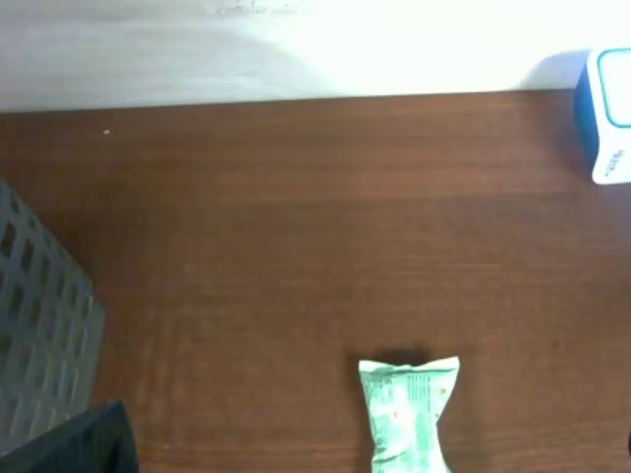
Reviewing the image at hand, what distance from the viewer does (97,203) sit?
60.8cm

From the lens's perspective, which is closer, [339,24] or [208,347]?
[208,347]

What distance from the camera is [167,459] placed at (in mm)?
451

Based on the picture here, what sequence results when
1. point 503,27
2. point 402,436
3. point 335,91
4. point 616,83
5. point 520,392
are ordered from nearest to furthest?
point 402,436 → point 520,392 → point 616,83 → point 503,27 → point 335,91

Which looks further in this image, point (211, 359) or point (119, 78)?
point (119, 78)

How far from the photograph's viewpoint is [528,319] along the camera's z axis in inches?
17.74

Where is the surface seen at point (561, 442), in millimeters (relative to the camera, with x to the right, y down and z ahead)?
(205, 173, 394)

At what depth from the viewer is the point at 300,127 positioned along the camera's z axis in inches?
24.29

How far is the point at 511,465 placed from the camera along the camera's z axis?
1.292 feet

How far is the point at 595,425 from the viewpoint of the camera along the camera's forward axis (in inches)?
15.55

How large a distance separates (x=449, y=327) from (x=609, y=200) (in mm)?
224

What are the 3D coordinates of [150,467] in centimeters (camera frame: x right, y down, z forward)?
(-13.9, 19.8, 45.1)

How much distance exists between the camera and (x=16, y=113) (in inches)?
27.88

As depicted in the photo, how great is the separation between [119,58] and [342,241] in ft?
1.119

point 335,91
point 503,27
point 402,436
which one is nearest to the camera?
point 402,436

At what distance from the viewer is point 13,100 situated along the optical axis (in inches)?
27.66

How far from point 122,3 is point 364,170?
30.3 cm

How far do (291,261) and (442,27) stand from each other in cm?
29.6

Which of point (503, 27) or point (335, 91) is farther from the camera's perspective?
point (335, 91)

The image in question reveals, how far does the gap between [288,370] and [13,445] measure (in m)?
0.207

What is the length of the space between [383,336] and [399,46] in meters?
0.318

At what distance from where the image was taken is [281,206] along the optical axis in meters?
0.564

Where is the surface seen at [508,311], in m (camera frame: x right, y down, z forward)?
(0.182, 0.071, 0.459)
